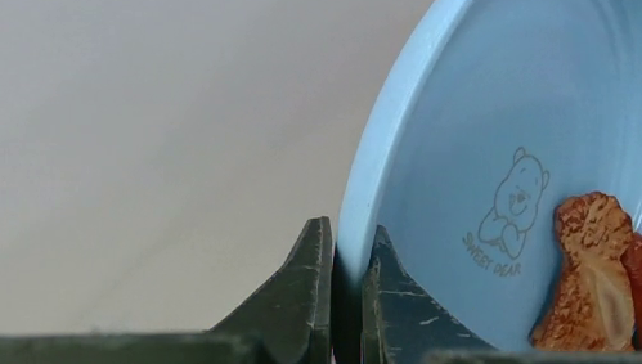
Input: Please compare the spot at (12, 277) and the spot at (16, 102) and say which is nearer to the camera. Tell me briefly.
Output: The spot at (16, 102) is nearer the lens.
Input: Please compare the spot at (520, 245) and the spot at (91, 180) and say which is nearer to the camera. Tell me briefly.
Output: The spot at (520, 245) is nearer the lens.
Input: Please compare the spot at (52, 287) and the spot at (480, 118) and say which is nearer to the camera. Tell me briefly.
Output: The spot at (480, 118) is nearer the lens.
Input: Along the viewing direction, how far away is the spot at (306, 338)? Tell me briefly.
Output: I'd estimate 76 mm.
Input: Based on this photo, what's the distance between the spot at (520, 245) and the spot at (52, 287)? Tell me briefly.
Output: ~280 mm
